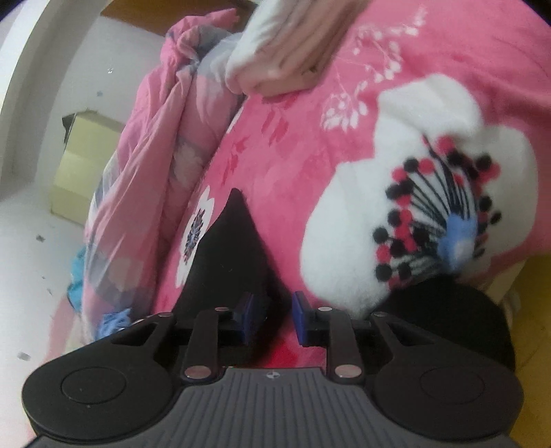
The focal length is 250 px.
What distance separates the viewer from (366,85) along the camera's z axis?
0.661 feet

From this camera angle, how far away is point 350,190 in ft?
0.594

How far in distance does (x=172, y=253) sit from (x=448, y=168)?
0.819 m

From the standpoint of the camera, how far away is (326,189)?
20.8 cm

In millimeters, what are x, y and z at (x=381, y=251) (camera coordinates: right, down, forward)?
(67, 9, 150)

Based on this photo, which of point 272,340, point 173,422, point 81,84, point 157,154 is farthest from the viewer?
point 81,84

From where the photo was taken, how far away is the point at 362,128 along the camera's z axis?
0.191 m

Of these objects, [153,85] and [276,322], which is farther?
[153,85]

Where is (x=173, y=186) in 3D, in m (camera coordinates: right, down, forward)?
(-0.316, -0.160, 0.760)

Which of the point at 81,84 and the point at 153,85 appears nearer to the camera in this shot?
the point at 153,85

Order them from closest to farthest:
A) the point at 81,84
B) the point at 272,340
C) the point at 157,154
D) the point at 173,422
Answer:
the point at 173,422, the point at 272,340, the point at 157,154, the point at 81,84

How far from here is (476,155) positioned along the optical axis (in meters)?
0.108

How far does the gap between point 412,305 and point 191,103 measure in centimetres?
78.9

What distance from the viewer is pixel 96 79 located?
70.99 inches

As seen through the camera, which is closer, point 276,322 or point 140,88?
point 276,322

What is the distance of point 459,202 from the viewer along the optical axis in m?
0.122

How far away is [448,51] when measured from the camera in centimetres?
11.6

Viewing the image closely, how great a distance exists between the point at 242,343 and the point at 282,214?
183 mm

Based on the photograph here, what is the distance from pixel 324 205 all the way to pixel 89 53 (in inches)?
119.91

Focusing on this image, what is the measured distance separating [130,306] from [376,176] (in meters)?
0.865

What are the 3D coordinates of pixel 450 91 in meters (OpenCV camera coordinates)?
(0.111, -0.090, 0.112)

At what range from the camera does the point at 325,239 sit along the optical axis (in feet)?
0.614

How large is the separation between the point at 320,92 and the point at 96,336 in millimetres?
1025
